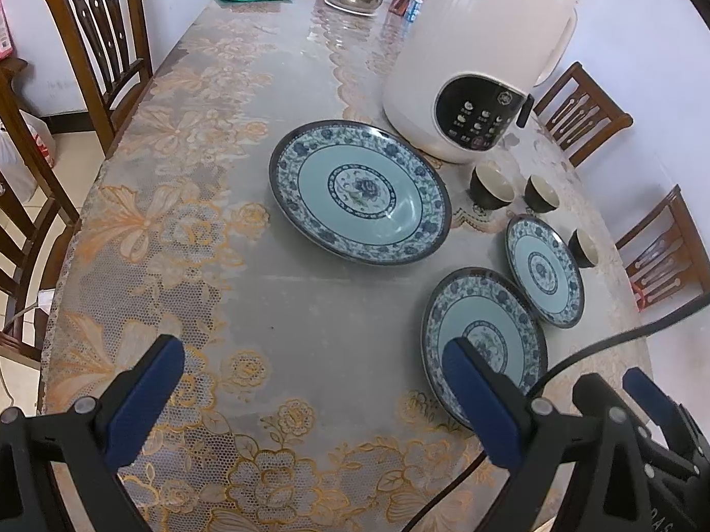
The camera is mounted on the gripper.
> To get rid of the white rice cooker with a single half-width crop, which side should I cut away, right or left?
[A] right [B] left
[A]
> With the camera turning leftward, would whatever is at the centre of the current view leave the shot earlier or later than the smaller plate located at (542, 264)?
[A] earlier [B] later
[B]
